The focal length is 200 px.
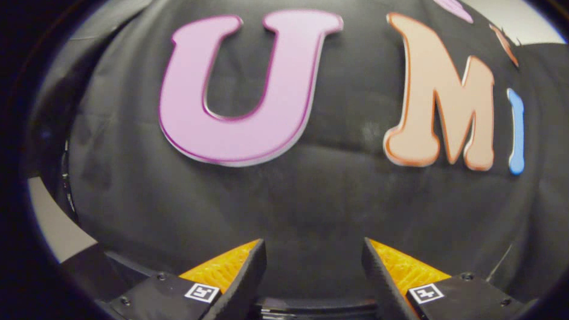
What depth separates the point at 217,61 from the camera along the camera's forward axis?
0.286 m

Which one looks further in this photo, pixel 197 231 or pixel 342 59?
pixel 197 231

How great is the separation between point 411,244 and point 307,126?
30.9cm

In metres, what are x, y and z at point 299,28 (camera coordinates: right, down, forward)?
(0.010, -0.245, 0.252)

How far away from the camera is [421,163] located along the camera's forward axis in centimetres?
26.1

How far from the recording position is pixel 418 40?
217 mm

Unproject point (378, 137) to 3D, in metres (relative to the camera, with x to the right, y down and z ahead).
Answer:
(0.136, -0.039, 0.266)

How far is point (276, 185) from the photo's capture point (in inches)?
11.57

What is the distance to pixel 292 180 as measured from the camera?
290mm

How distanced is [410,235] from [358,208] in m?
0.131

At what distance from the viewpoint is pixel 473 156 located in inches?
9.86

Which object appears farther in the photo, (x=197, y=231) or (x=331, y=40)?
(x=197, y=231)

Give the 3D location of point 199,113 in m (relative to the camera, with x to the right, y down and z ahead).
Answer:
(-0.142, -0.086, 0.297)

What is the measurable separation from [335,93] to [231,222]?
285 millimetres

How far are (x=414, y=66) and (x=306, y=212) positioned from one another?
0.322m

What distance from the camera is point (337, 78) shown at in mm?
261

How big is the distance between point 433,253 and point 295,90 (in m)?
0.449

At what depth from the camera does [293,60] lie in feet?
0.859

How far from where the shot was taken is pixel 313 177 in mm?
285

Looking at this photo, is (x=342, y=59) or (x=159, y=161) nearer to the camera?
(x=342, y=59)

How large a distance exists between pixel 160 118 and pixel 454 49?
0.594 m
